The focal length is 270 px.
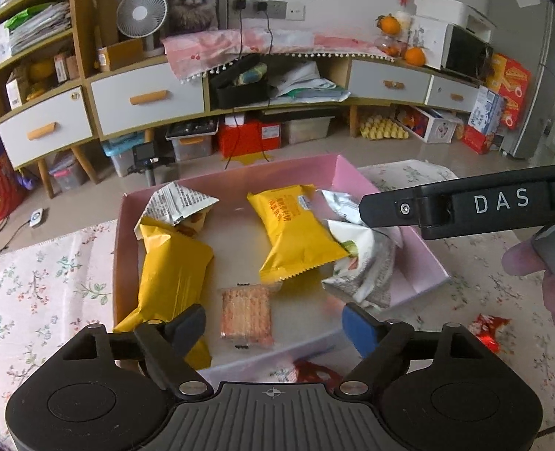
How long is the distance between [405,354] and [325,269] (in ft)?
0.54

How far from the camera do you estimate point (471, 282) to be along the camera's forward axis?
239 millimetres

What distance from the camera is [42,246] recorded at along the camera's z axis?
247 millimetres

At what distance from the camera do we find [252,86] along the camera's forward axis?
2.700ft

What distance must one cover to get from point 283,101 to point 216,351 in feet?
2.91

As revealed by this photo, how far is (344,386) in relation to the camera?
2.34 inches

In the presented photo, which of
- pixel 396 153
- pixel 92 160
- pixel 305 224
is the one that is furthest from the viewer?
pixel 396 153

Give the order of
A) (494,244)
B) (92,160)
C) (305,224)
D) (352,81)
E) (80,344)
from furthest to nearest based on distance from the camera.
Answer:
(352,81) > (92,160) > (494,244) > (305,224) > (80,344)

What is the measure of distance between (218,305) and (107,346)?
14.6 centimetres

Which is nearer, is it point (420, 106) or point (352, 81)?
point (352, 81)

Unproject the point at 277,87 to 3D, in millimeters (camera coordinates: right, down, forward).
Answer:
(0, -492, 895)

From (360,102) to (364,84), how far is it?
8.1 centimetres

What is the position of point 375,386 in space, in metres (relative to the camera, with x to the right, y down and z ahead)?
(0.026, 0.041, 0.058)

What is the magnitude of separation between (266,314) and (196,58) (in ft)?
2.64

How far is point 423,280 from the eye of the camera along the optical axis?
0.21 m

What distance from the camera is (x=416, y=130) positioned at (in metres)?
1.28

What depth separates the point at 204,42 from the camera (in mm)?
701

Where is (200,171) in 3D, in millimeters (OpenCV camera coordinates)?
(-268, -192, 925)

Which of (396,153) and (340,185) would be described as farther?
(396,153)

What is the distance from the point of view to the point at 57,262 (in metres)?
0.23

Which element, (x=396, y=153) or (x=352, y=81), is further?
(x=396, y=153)

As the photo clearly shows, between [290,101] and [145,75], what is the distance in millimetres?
498

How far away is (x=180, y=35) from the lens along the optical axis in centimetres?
72.6
